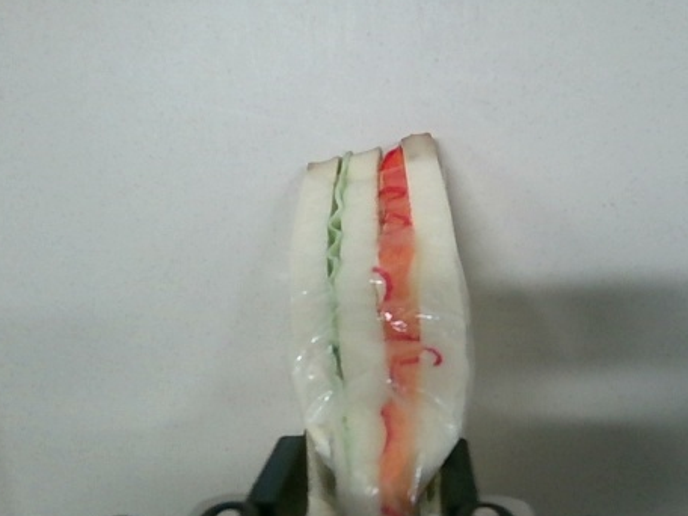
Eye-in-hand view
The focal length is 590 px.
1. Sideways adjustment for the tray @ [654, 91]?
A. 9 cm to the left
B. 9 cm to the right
B.
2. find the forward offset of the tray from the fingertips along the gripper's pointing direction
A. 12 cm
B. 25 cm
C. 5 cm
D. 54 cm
C.
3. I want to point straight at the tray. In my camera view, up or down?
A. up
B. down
A.
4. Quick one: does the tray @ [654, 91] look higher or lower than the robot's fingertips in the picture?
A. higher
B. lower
A.
